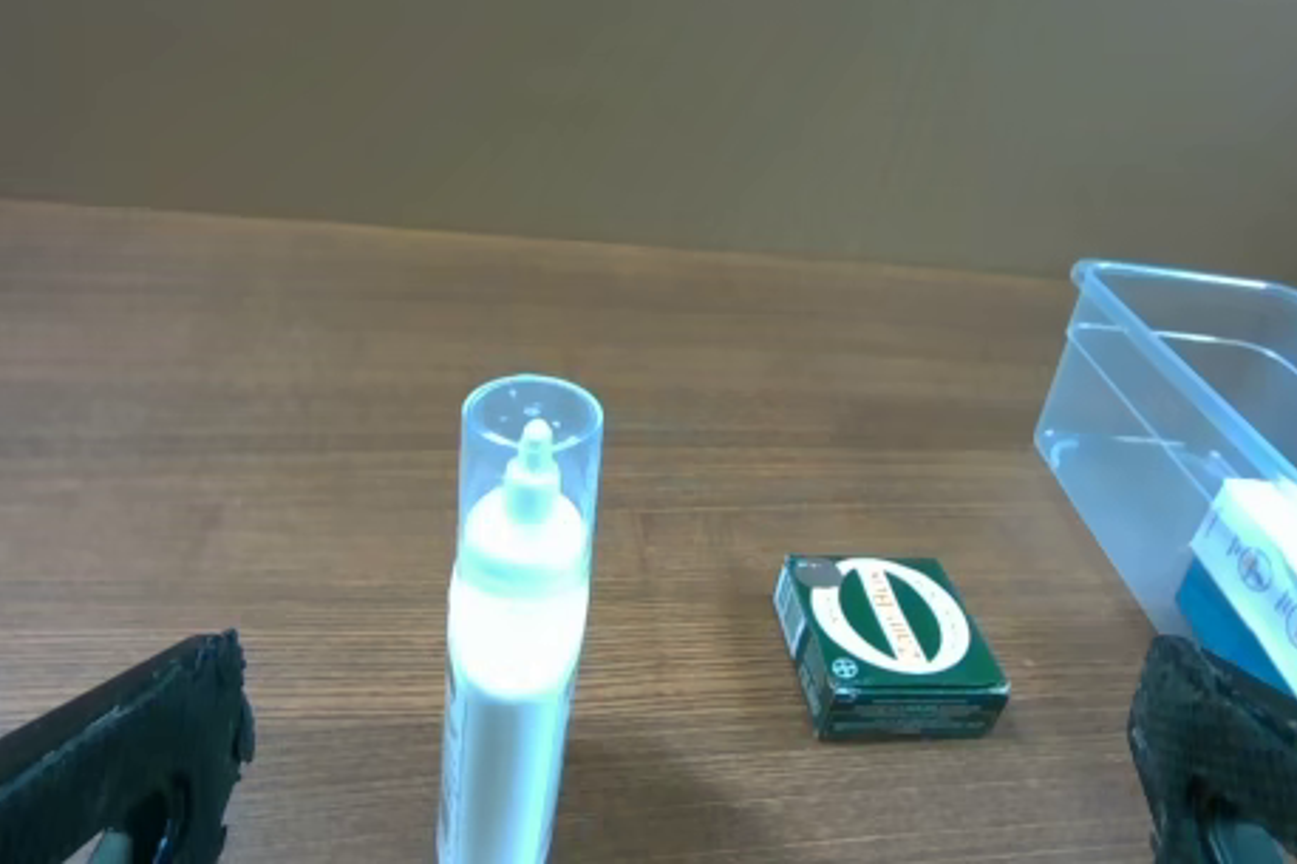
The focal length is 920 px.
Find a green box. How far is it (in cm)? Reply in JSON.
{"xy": [899, 667], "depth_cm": 30.2}
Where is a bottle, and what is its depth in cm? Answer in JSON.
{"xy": [502, 650], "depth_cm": 18.0}
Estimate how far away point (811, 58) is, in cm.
58.6
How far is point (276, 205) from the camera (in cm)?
57.8
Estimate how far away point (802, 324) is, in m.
0.565
